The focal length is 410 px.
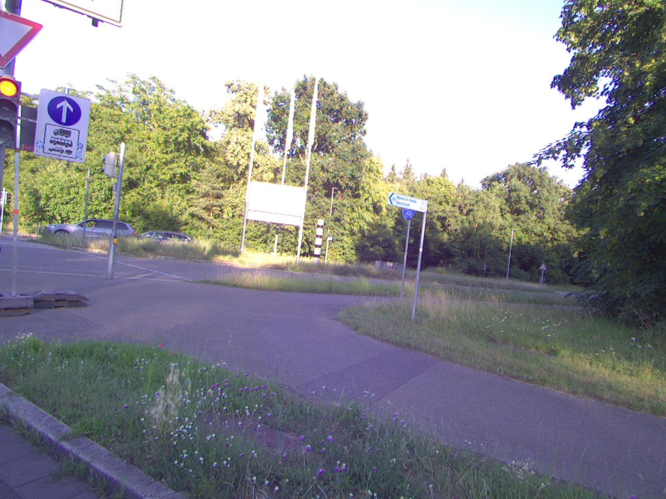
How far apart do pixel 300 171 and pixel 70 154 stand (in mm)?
40636

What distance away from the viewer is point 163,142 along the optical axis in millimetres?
50773

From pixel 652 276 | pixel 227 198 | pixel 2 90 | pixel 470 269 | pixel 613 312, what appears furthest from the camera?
pixel 470 269

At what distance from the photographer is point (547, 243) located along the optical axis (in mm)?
75463

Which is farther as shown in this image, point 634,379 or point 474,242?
point 474,242

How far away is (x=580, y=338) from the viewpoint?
343 inches

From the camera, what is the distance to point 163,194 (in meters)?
43.2

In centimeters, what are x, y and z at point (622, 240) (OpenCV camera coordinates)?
(695, -21, 956)

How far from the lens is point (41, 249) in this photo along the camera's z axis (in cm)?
1740

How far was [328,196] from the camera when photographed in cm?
5383

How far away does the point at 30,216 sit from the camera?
41.5 meters

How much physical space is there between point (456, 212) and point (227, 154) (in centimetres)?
3442

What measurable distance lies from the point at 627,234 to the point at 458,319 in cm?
475

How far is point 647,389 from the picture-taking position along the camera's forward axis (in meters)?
5.19

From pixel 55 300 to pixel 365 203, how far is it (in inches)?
1910

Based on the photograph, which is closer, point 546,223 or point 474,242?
point 474,242

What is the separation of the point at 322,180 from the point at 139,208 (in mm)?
18961

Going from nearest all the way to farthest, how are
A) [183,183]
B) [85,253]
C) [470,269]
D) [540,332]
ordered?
[540,332] → [85,253] → [183,183] → [470,269]

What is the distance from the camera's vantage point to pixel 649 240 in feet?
29.5

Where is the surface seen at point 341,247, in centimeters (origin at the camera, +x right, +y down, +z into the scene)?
(116, -19, 4975)

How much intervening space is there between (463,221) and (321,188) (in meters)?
30.1

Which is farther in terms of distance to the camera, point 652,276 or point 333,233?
point 333,233

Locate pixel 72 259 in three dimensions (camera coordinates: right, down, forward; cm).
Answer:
(-934, 35, 1520)
